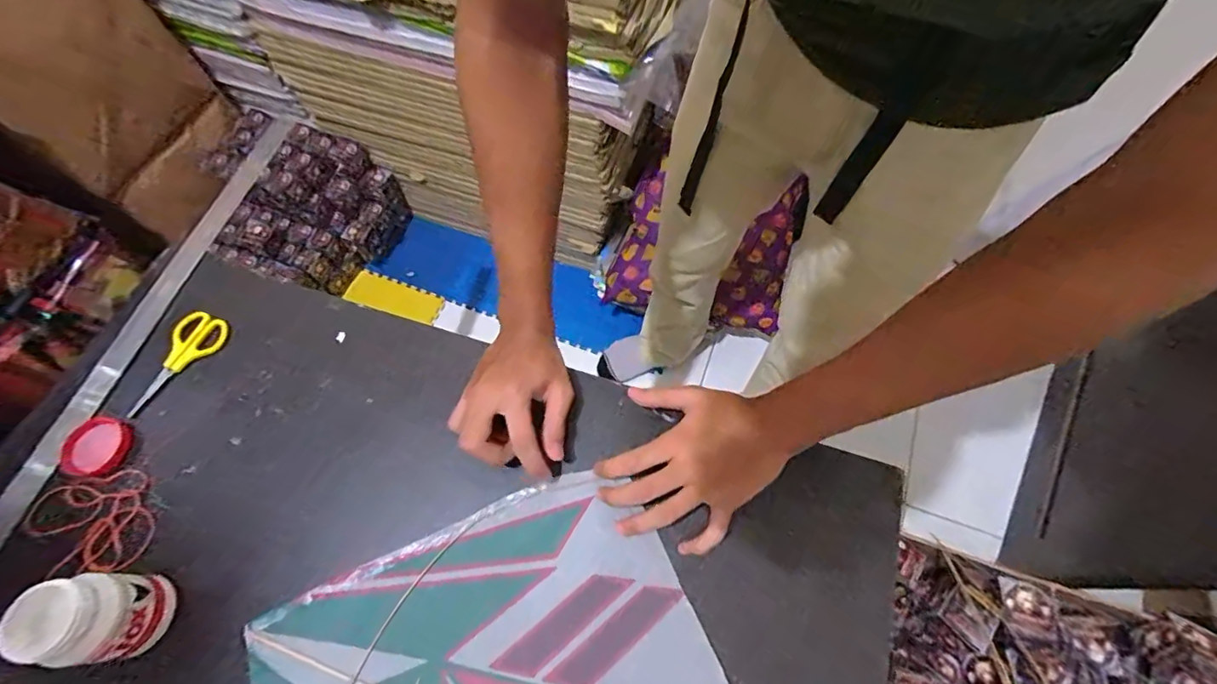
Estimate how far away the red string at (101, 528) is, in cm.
45.1
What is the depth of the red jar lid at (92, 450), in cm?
47.6
